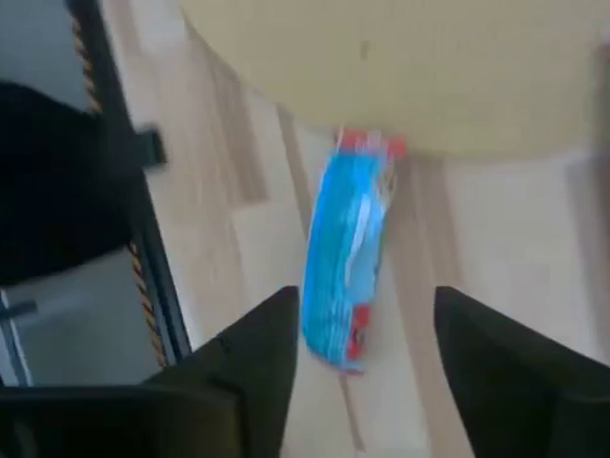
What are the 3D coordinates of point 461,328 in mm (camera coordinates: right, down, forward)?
(34, 21, 86)

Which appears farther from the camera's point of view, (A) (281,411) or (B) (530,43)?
(B) (530,43)

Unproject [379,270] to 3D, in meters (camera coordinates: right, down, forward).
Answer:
(0.040, 0.022, 0.217)

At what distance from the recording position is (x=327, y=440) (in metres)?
0.248

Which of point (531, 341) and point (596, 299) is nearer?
point (531, 341)

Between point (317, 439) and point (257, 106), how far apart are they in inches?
7.86

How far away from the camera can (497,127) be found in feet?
0.611

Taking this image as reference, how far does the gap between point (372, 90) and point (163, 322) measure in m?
0.196

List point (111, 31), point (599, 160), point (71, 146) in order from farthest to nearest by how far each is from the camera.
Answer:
point (71, 146), point (111, 31), point (599, 160)

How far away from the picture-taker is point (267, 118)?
8.91 inches

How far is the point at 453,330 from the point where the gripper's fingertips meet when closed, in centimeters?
2.4

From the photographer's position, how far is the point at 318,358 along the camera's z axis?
9.49 inches

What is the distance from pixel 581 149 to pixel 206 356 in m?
0.185

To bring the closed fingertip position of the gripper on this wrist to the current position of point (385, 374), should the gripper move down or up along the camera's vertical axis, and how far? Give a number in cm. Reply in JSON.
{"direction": "down", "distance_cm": 6.2}

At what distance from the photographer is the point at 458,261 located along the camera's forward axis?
0.204 m

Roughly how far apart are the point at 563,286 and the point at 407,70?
0.128 meters

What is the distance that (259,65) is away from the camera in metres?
0.222

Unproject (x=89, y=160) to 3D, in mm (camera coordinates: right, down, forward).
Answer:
(-135, -43, 267)

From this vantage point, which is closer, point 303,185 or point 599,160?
point 599,160

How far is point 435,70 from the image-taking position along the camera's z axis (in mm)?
192

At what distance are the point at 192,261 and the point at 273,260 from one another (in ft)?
0.183

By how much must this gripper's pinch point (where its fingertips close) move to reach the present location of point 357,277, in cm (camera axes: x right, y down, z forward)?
(1.0, 0.5, 9.7)

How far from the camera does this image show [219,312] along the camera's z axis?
10.25 inches

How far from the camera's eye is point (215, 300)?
260 millimetres

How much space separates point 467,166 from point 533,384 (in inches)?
5.88

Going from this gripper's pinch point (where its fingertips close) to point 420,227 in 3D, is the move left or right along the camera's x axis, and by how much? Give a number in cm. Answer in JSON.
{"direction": "right", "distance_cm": 4.2}

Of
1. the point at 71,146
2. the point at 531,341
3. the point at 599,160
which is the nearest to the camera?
the point at 531,341
